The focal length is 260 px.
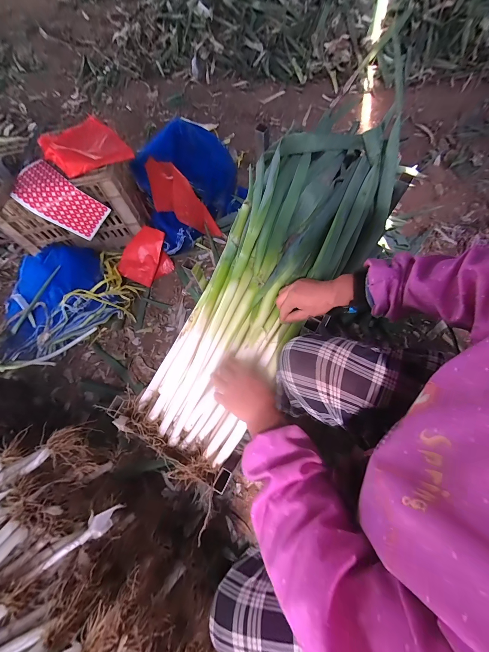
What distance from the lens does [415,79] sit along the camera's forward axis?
1.407 meters

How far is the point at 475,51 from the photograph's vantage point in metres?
1.402

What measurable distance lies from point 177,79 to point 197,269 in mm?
1823

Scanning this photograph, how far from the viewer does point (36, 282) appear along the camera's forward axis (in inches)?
36.80

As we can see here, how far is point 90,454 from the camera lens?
64.2 cm

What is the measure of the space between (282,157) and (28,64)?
96.24 inches

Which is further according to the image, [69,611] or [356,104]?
[356,104]

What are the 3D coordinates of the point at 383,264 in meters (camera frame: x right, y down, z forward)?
(0.222, -0.098, 0.409)

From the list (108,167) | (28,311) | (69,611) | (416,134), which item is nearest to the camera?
(69,611)

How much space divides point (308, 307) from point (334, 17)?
211.5cm

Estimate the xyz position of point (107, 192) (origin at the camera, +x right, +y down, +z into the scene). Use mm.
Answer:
(-477, -463, 891)

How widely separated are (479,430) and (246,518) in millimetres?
725

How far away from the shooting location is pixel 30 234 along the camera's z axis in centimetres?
97.2

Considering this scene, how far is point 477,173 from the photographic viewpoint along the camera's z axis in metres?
1.139

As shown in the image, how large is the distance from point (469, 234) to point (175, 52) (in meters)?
1.972

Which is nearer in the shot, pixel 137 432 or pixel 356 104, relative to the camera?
pixel 137 432

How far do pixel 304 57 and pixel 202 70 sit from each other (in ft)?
2.028

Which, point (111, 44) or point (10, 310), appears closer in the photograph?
point (10, 310)

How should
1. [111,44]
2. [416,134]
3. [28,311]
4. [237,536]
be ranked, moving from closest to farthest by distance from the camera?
[237,536] < [28,311] < [416,134] < [111,44]

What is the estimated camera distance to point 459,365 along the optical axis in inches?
10.80

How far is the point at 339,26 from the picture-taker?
1.483 m

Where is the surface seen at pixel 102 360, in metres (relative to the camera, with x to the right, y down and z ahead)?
(-0.514, 0.124, 0.927)

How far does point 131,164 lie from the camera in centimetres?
102.2
